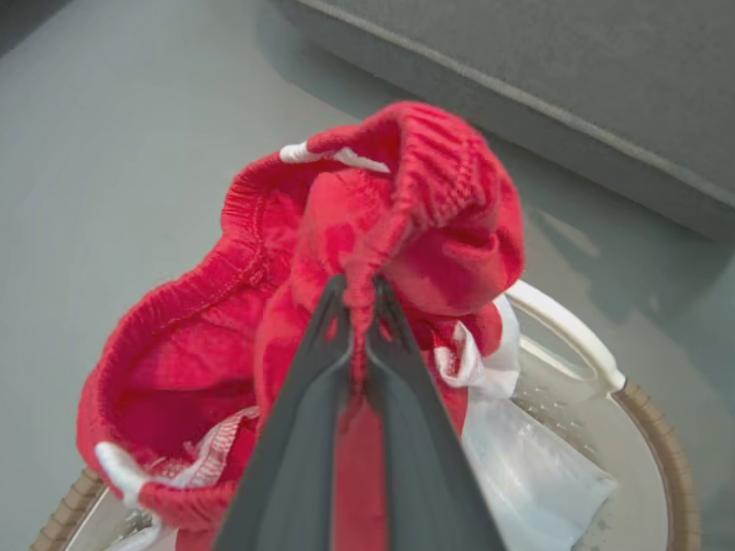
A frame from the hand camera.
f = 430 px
Q1. camera to the surface at column 542, row 331 distance pls
(a) 11 centimeters
(b) 3 centimeters
(c) 22 centimeters
(d) 5 centimeters
A1. c

Q2. Need depth of the surface at column 699, row 3 from the camera.
(a) 20 centimeters
(b) 35 centimeters
A2. a

Q3. Which object, the surface at column 33, row 478 or the surface at column 172, row 370, has more distance to the camera?
(a) the surface at column 33, row 478
(b) the surface at column 172, row 370
A3. a

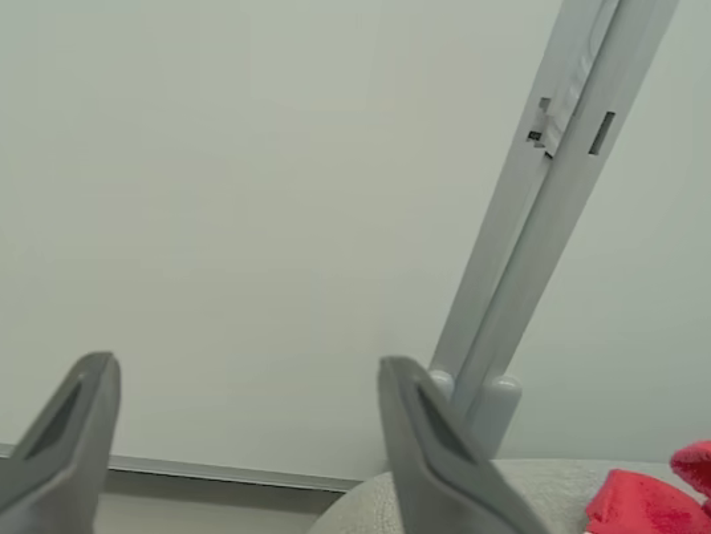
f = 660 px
Q4. camera to the surface at column 279, row 19 distance pls
(a) 50 centimeters
(b) 137 centimeters
(c) 30 centimeters
(d) 83 centimeters
A4. a

Q5. Need depth of the surface at column 150, row 55 from the camera.
(a) 14 centimeters
(b) 26 centimeters
(c) 49 centimeters
A5. c

Q6. Which object, the surface at column 20, row 16 or the surface at column 563, row 272, has more distance to the camera?
(a) the surface at column 20, row 16
(b) the surface at column 563, row 272
A6. b

